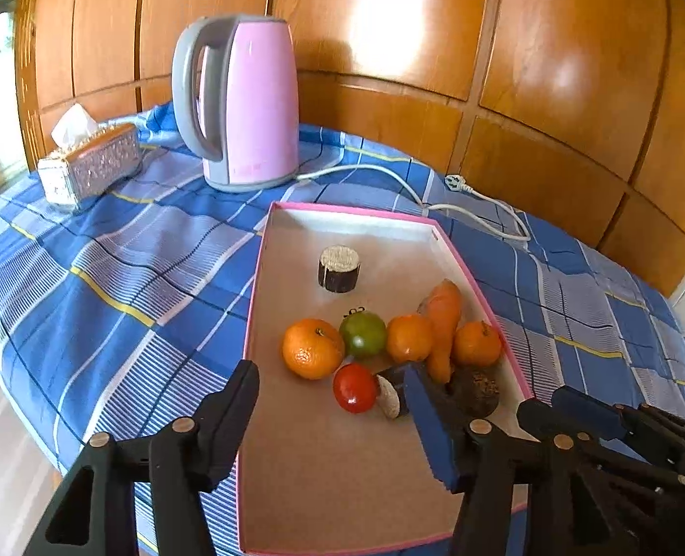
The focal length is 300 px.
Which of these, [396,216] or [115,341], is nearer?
[115,341]

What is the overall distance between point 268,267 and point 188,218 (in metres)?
0.146

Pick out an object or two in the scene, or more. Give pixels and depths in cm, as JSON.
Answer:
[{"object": "pink-rimmed tray", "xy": [255, 298], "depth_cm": 20.0}]

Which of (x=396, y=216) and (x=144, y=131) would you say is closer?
(x=396, y=216)

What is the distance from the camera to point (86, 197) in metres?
0.319

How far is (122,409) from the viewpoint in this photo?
142mm

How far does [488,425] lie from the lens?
2.86 inches

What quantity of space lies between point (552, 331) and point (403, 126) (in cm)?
40.5

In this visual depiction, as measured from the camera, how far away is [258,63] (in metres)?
0.277

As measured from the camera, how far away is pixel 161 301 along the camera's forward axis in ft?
0.697

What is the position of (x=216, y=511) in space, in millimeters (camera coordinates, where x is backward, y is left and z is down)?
(-116, 68, 127)

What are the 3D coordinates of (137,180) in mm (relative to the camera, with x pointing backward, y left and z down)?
(-394, 335, -165)

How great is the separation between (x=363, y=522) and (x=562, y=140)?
0.607 m

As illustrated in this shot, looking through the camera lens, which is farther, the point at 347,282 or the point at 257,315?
the point at 347,282

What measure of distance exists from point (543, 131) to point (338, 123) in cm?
37.9

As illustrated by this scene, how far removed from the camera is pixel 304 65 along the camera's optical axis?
44.2 centimetres

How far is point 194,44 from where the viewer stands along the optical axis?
0.208 meters

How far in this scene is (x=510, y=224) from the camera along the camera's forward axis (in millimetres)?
427
